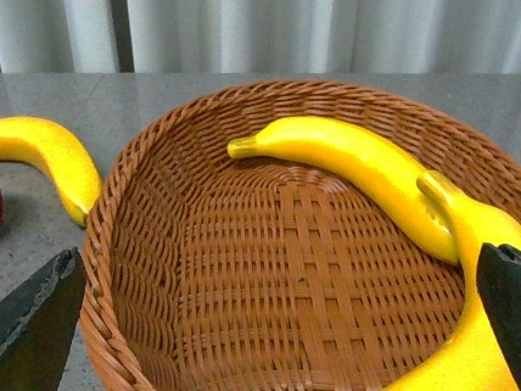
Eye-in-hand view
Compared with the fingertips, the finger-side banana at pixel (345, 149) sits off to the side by 8 cm to the right.
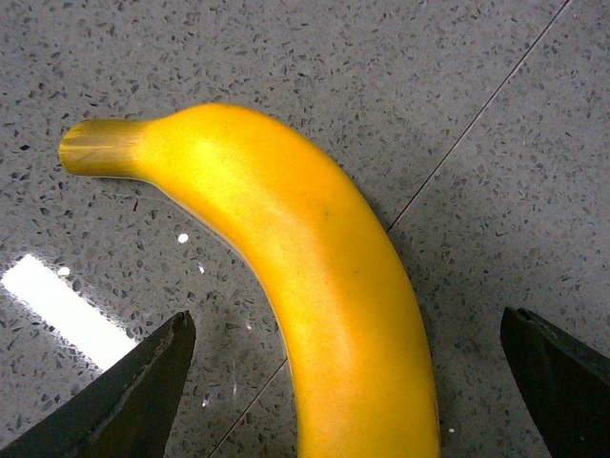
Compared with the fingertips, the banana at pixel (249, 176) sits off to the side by 2 cm to the left.
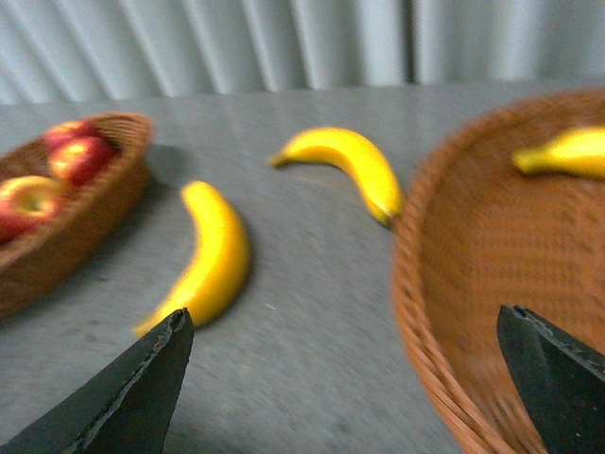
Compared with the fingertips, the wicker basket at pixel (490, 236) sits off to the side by 13 cm to the right.
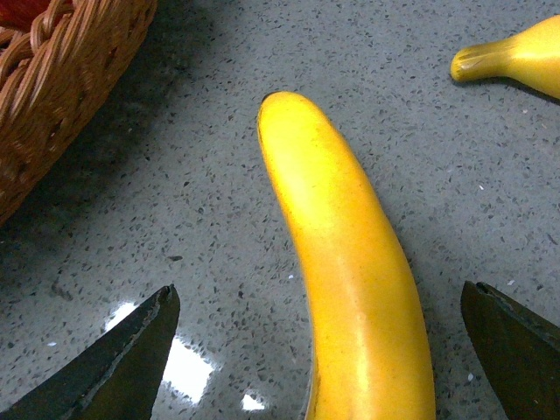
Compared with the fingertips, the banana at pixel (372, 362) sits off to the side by 2 cm to the right.
